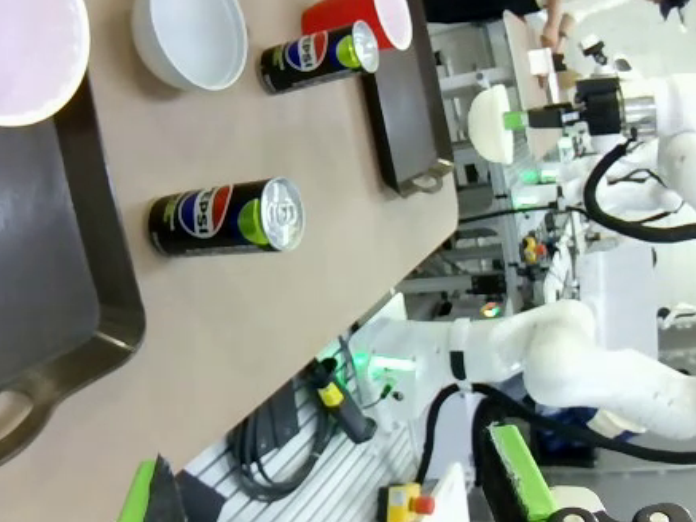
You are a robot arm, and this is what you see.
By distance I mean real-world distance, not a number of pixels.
Between point x=123, y=317 and point x=526, y=56, the distance is 7.5 feet.
In this photo, of point x=537, y=209 and point x=645, y=473, the one closer to the camera is point x=537, y=209.
The camera sees point x=338, y=342 at a depth of 3.2 feet.
Point x=526, y=56 sits 7.4 feet from the camera.
Comparing point x=451, y=459 with point x=123, y=317, the object at greater depth is point x=451, y=459.
From the viewpoint of this photo, point x=42, y=274 is 1.1 feet away.
